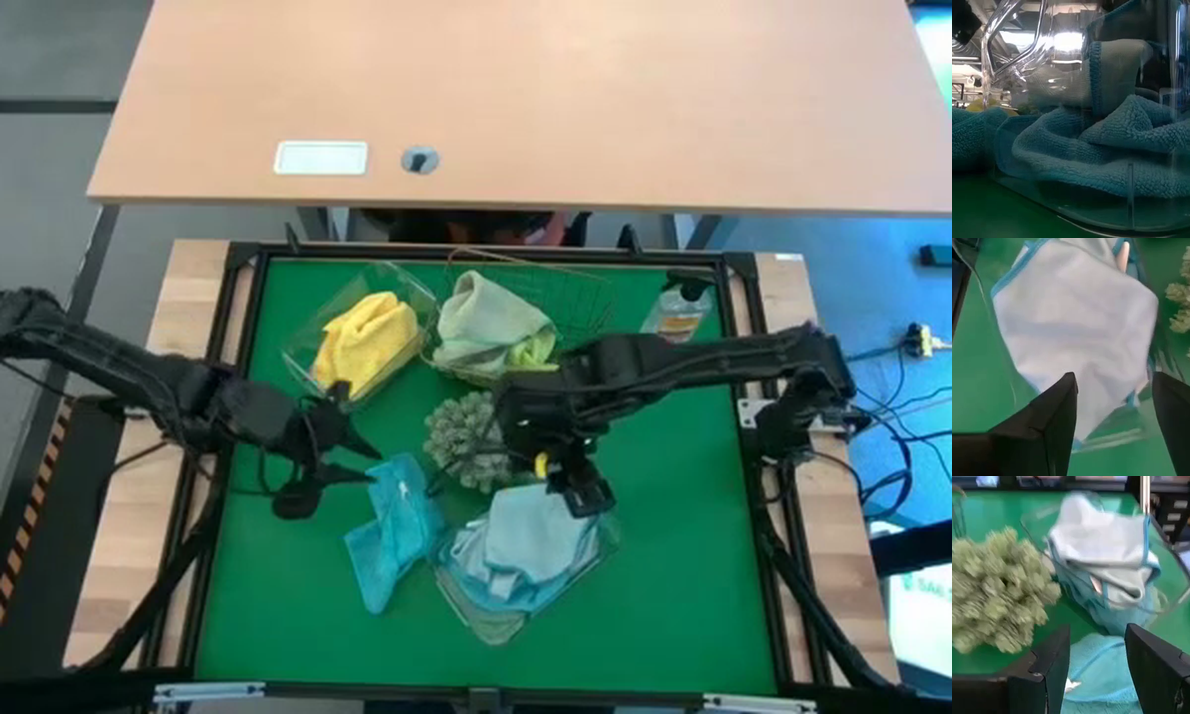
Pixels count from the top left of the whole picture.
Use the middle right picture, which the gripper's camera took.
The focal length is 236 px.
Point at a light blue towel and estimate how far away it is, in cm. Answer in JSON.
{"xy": [1076, 319], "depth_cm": 19.8}
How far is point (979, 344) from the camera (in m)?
0.34
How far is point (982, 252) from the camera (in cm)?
33.3
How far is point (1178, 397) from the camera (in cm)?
7.9
